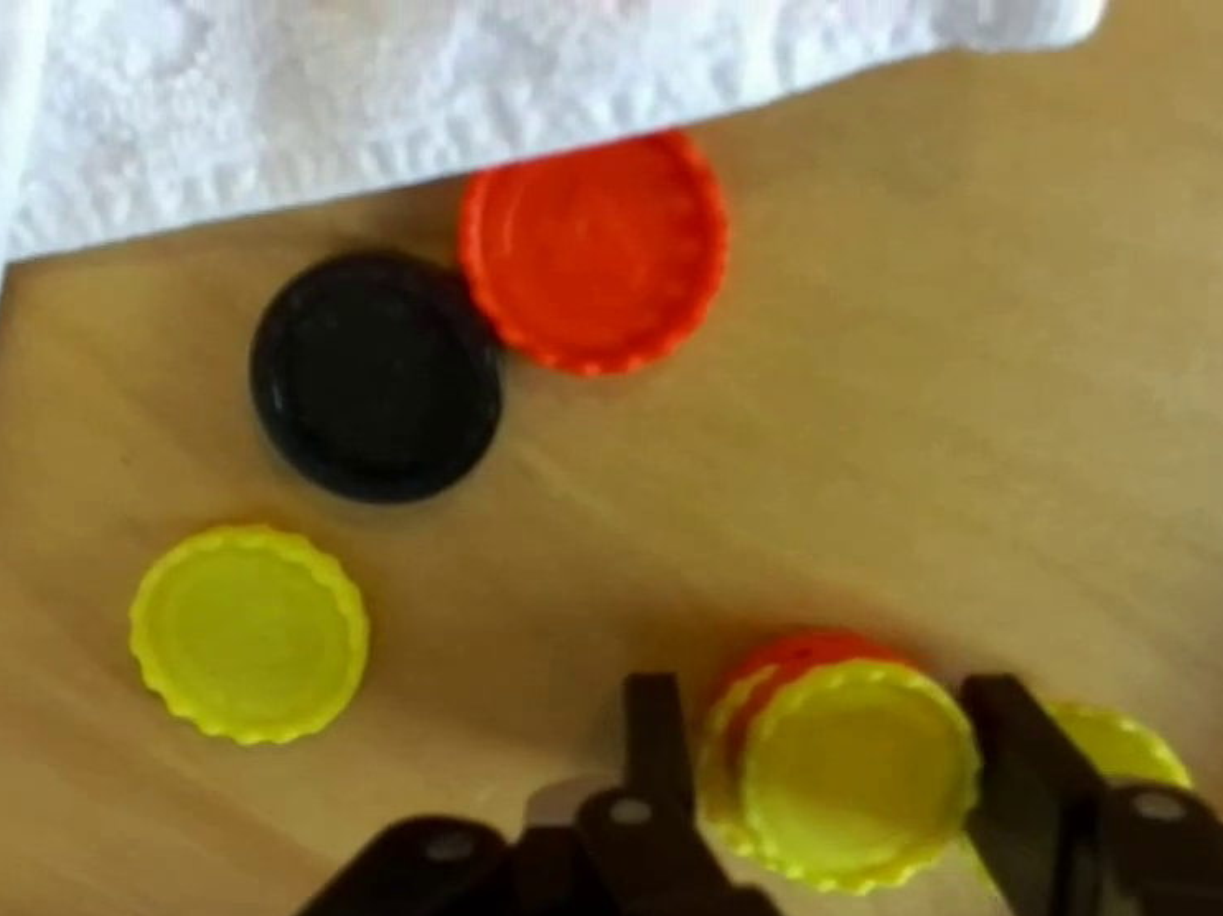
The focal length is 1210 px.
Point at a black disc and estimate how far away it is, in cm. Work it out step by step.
Pixel: (378, 374)
Opposite edges: (377, 249), (377, 504)
Span in the image = 504 - 249 = 255 px
True span ≈ 3.2 cm
Distance from the camera = focal length × true span / span in the image = 1210 × 3.2 / 255 = 15.2 cm
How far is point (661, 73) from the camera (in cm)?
12.4
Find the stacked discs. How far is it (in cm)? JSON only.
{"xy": [811, 648], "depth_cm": 16.3}
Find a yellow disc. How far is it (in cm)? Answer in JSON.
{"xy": [862, 776], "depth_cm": 15.6}
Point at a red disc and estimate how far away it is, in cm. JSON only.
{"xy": [592, 251], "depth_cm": 14.4}
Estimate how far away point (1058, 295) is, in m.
0.15
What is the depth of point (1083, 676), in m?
0.17
